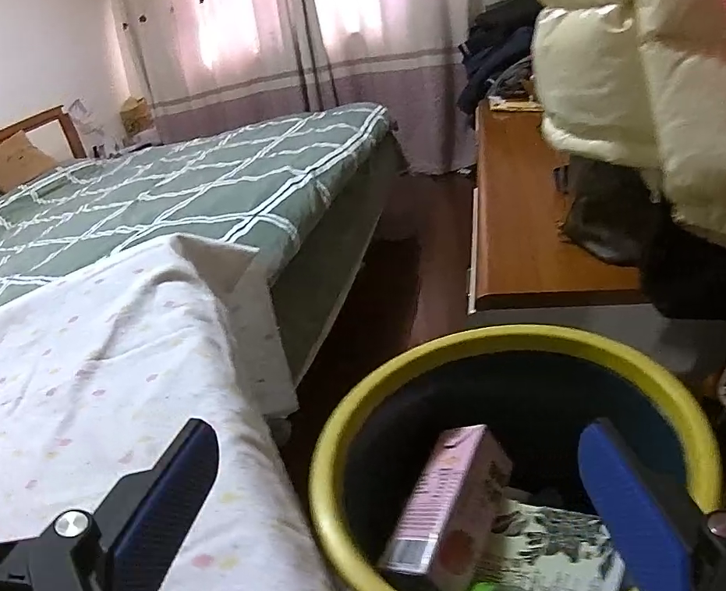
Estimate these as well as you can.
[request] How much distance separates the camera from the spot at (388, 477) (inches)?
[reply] 12.7
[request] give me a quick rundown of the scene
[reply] It's a bedroom with a bed and curtained windows at the back, and a wooden surface with clothes on and above it at right. In front, a dark round bin with a few discarded-looking items sits between the open gripper fingers. A white cloth with small colored spots covers the near left.
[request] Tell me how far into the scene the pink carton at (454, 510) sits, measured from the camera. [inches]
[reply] 11.1
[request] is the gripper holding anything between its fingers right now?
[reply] No, the fingers are open.
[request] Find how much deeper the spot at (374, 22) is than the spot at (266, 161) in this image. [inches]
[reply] 44.1
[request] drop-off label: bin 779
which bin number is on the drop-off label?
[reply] Bin 779
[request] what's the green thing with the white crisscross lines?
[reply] It's the cover spread over the bed.
